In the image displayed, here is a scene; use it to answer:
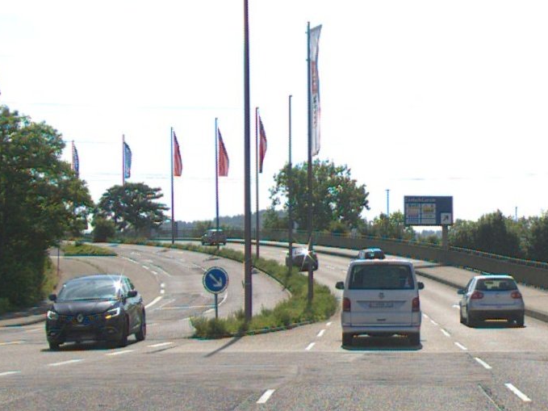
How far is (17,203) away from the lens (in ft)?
222

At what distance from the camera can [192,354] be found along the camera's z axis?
25.7m

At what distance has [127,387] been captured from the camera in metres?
18.3

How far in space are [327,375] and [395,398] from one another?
3951 mm

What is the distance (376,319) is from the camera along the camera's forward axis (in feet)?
95.6

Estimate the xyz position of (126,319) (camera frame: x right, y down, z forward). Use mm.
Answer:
(-3505, 2620, 31845)

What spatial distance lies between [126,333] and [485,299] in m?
11.4

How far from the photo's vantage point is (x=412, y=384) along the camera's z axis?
18.4m

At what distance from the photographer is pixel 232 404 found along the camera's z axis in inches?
624

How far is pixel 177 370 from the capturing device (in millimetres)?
20994

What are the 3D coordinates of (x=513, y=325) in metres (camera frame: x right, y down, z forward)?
(6.57, 3.14, 35.24)

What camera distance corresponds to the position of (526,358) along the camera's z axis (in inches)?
921

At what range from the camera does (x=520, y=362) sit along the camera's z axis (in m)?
22.3

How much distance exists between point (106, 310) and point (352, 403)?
1638cm

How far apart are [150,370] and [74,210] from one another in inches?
2041

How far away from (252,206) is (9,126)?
3377 centimetres

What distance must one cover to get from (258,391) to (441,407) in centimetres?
318

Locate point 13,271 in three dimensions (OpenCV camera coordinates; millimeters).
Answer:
(-12928, 3204, 67154)
